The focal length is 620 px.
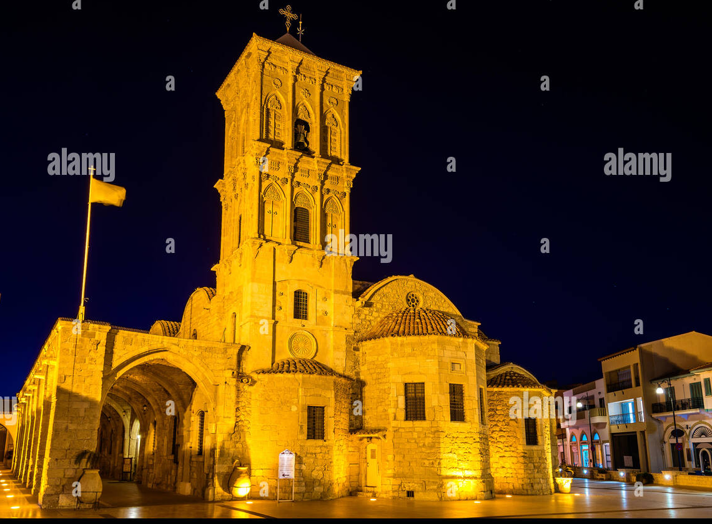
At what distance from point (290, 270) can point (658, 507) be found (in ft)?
57.0

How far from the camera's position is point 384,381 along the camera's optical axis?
1045 inches

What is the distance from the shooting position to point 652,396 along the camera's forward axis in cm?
4511

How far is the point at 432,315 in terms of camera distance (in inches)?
1085

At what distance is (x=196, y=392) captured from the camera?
2719 centimetres

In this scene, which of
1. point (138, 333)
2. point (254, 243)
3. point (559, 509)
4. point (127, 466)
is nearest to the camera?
point (559, 509)

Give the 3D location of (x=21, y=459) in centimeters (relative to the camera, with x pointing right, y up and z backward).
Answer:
(-1920, -1133, -3518)

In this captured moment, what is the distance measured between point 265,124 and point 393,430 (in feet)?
51.5

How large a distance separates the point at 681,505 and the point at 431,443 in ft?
29.6

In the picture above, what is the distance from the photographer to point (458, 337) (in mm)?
26324

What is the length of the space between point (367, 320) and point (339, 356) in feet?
8.47

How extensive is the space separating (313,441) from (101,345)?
9.02m

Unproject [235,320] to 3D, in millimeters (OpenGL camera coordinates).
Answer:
(-5536, -2661, -28158)

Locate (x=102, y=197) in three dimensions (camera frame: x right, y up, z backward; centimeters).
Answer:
(-990, 251, -2416)

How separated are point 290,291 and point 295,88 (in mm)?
10871

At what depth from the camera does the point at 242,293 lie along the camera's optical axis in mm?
27700

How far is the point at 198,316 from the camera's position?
32.6 metres

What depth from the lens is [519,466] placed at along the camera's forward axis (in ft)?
91.2

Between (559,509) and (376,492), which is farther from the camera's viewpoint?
(376,492)

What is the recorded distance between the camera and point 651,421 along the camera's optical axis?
44.7m
